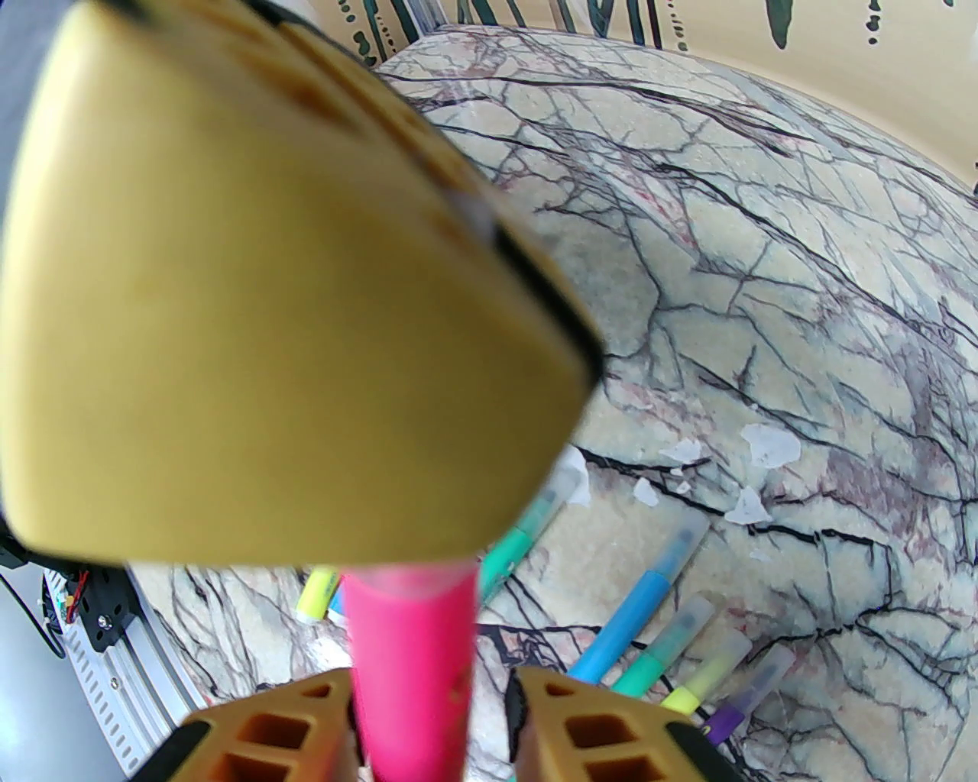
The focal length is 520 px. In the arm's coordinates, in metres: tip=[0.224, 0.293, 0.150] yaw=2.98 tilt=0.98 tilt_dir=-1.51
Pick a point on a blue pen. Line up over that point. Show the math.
Blue pen: pixel (633, 615)
Where the gripper would land: (547, 638)
Offset right in the image ≈ 0.041 m
Offset up in the image ≈ 0.007 m
Image right, in the arm's axes = (cos(yaw), sin(yaw)) = (cos(2.98), sin(2.98)) = (-0.987, 0.161)
Image up, in the arm's axes = (-sin(yaw), cos(yaw)) = (-0.161, -0.987)
Move = offset right * image right + offset up * image up = 0.041 * (-0.987, 0.161) + 0.007 * (-0.161, -0.987) = (-0.042, 0.000) m
Target = tip + move = (0.224, 0.293) + (-0.042, 0.000) = (0.182, 0.293) m
Length of the move = sqrt((-0.042)^2 + 0.000^2) = 0.042 m
Lined up to begin with (within 0.02 m)? 0.042 >= 0.02, so no
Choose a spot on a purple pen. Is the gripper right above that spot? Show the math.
Purple pen: pixel (765, 677)
Where the gripper would land: (547, 638)
Offset right in the image ≈ 0.106 m
Offset up in the image ≈ -0.036 m
Image right, in the arm's axes = (cos(yaw), sin(yaw)) = (cos(2.98), sin(2.98)) = (-0.987, 0.161)
Image up, in the arm's axes = (-sin(yaw), cos(yaw)) = (-0.161, -0.987)
Move = offset right * image right + offset up * image up = 0.106 * (-0.987, 0.161) + (-0.036) * (-0.161, -0.987) = (-0.099, 0.053) m
Target = tip + move = (0.224, 0.293) + (-0.099, 0.053) = (0.125, 0.346) m
Length of the move = sqrt((-0.099)^2 + 0.053^2) = 0.112 m
Lined up (within 0.02 m)? 0.112 >= 0.02, so no
